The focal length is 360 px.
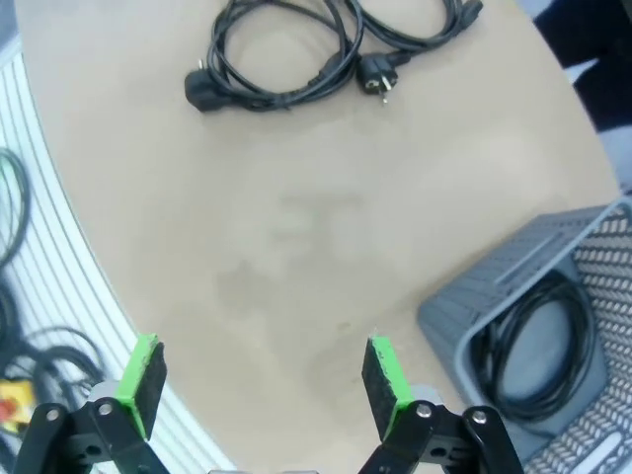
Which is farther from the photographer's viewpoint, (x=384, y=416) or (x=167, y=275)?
(x=167, y=275)

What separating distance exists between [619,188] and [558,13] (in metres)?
0.492

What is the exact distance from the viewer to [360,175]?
34.1cm

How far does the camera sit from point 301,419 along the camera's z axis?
352mm

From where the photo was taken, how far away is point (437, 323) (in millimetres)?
289

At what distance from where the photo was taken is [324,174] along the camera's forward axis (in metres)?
0.340

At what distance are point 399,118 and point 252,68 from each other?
158 mm

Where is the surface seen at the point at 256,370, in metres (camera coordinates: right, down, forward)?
(-0.061, 0.126, 0.348)

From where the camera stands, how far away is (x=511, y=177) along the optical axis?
0.346 metres

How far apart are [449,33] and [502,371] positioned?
1.169 ft

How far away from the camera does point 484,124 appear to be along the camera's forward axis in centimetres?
34.2

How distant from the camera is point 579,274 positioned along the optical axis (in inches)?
13.69

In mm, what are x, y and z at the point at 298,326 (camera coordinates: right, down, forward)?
(-17, 78, 347)

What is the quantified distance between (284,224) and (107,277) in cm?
20.1

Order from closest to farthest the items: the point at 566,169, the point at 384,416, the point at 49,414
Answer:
the point at 49,414
the point at 384,416
the point at 566,169

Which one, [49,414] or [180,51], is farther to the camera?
[180,51]

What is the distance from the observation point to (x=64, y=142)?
32.9 cm

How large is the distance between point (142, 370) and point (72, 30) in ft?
1.506

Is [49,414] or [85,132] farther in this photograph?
[85,132]

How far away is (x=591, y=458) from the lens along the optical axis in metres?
0.285

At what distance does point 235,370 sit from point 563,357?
1.273 feet

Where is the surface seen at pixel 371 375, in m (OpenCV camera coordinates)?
(0.020, 0.046, 0.121)

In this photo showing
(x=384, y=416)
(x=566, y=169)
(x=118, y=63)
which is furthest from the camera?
(x=566, y=169)
